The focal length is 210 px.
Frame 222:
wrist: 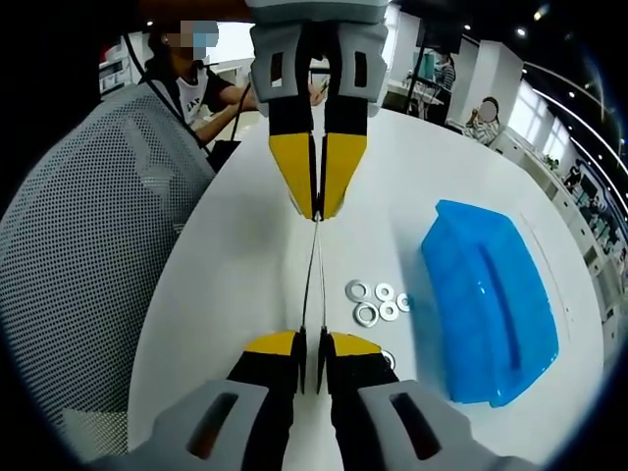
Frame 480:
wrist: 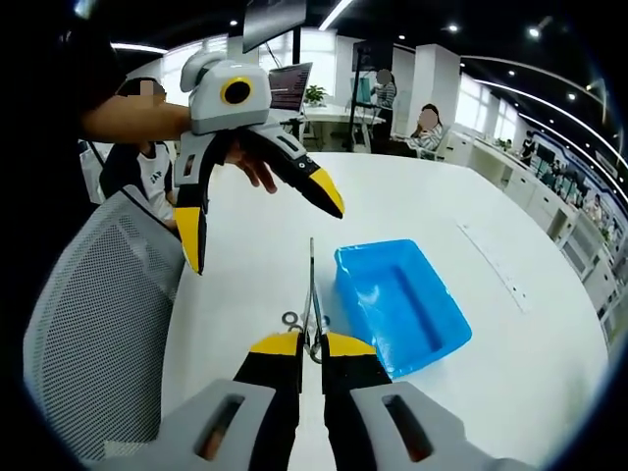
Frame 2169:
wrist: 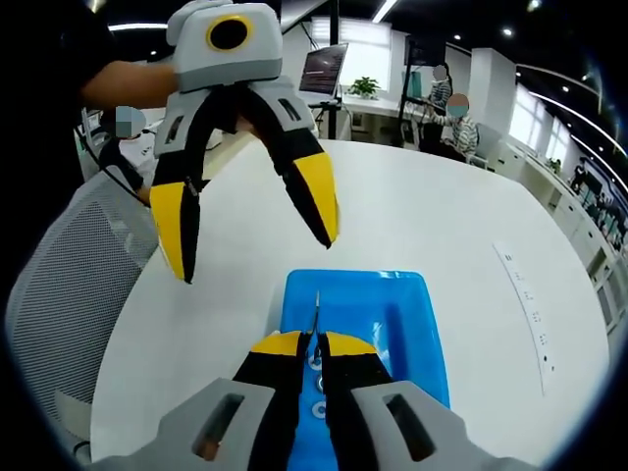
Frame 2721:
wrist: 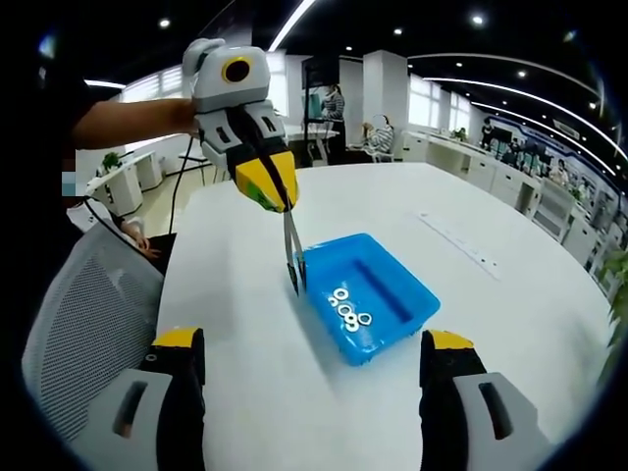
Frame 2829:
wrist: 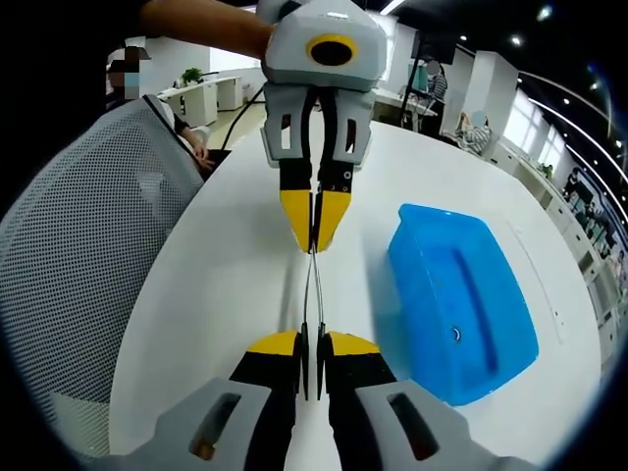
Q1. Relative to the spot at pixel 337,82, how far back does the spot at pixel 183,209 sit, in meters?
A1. Around 0.119 m, I think.

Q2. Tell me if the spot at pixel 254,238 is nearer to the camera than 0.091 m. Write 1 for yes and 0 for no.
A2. 0

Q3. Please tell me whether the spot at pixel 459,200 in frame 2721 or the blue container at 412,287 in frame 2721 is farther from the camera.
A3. The spot at pixel 459,200 in frame 2721 is further.

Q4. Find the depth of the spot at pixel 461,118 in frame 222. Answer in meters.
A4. It's about 2.796 m away.

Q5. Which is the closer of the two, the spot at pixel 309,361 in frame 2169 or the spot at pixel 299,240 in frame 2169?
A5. The spot at pixel 309,361 in frame 2169, by the look of it.

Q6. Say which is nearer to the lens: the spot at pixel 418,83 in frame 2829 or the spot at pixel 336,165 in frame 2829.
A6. the spot at pixel 336,165 in frame 2829

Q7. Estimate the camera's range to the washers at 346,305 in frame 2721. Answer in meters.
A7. Depth: 0.267 m.

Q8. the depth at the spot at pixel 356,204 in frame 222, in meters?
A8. Depth: 0.218 m.

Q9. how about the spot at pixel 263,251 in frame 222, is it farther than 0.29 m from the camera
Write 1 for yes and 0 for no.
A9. 0

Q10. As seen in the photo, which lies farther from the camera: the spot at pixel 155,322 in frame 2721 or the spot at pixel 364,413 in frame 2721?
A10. I'd go with the spot at pixel 155,322 in frame 2721.

